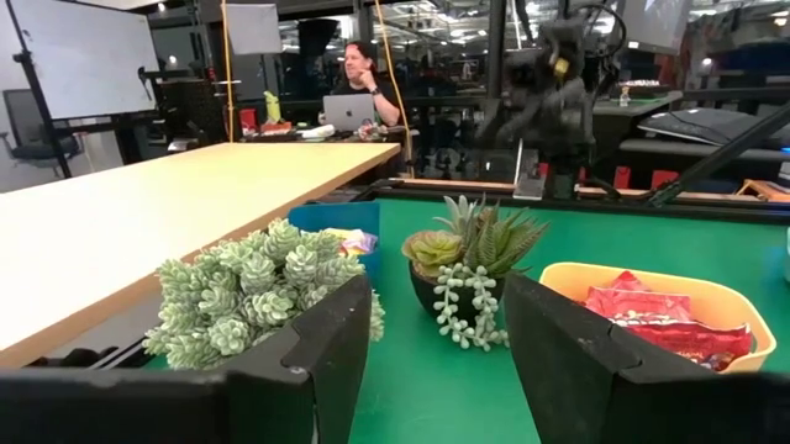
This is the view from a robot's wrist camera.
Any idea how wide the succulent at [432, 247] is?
Close to 50 mm.

